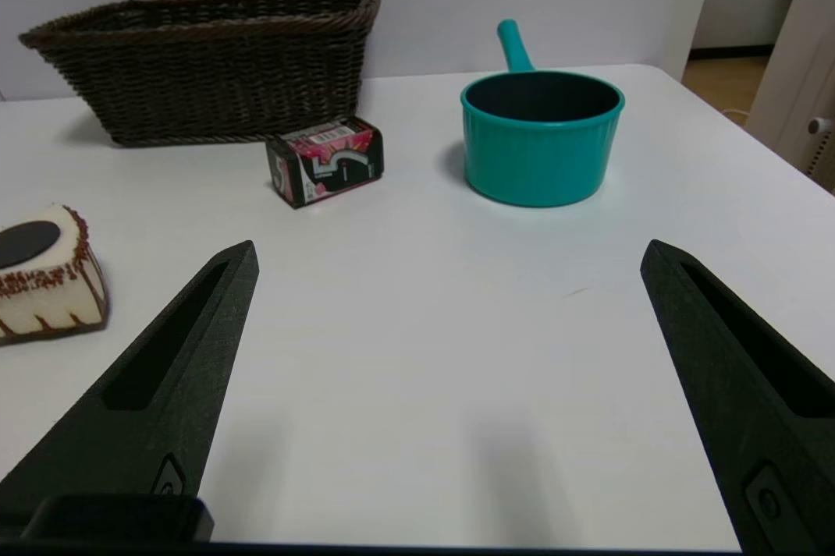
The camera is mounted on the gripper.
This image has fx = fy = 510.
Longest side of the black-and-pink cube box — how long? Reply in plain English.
The estimate for the length of the black-and-pink cube box is 8.4 cm.
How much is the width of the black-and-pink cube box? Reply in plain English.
The black-and-pink cube box has a width of 5.0 cm.
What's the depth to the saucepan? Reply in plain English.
From the viewpoint of this photo, the saucepan is 32.6 cm away.
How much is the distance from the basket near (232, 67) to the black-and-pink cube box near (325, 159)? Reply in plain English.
A straight line from the basket near (232, 67) to the black-and-pink cube box near (325, 159) would be 15.1 cm long.
